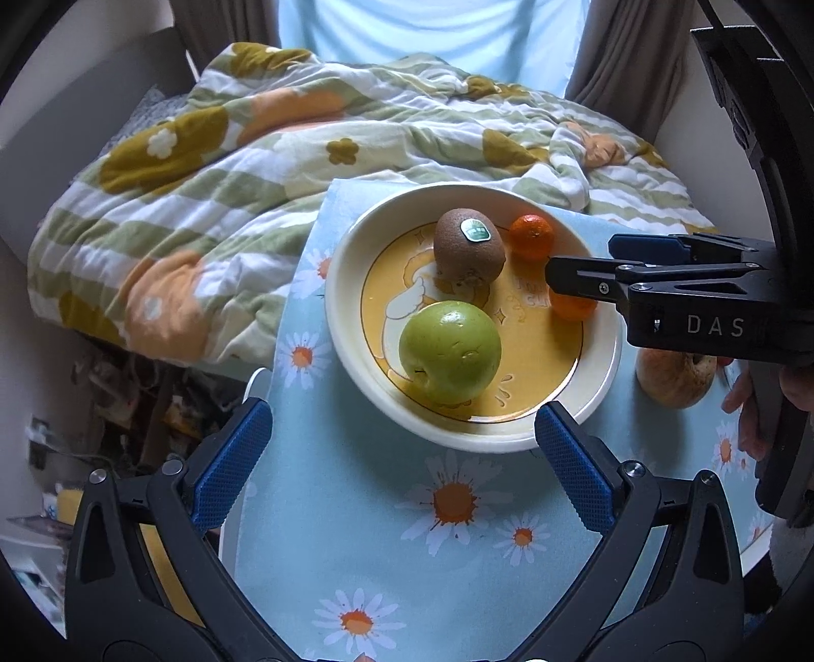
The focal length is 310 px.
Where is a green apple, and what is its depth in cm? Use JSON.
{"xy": [451, 352], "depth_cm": 14.1}
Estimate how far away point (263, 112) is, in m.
0.545
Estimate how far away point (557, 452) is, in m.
0.087
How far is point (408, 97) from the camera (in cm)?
68.0
